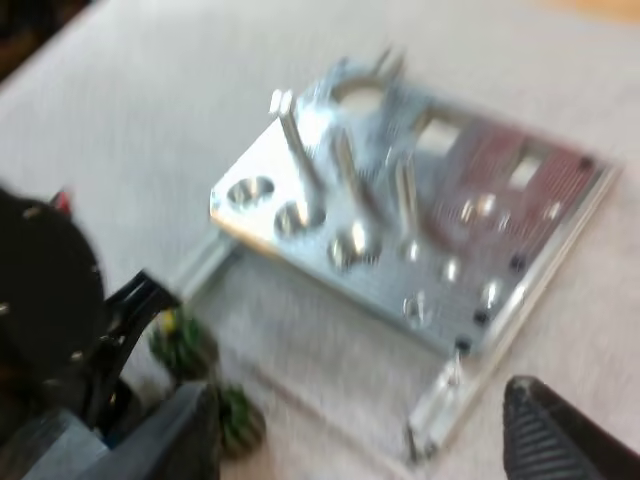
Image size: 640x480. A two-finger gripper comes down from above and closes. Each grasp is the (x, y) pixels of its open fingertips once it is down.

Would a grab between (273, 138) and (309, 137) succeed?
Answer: Yes

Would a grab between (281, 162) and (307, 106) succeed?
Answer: Yes

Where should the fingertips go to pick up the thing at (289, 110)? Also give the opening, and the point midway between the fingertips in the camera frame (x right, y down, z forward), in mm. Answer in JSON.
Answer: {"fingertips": [[273, 132], [312, 134]], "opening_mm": 34, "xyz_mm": [-28, -94, 489]}

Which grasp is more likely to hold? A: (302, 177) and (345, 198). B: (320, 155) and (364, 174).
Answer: B

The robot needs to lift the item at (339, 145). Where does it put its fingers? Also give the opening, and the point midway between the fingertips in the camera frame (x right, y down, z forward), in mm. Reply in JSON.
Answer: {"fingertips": [[332, 176], [354, 146]], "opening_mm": 32, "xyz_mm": [12, -67, 462]}

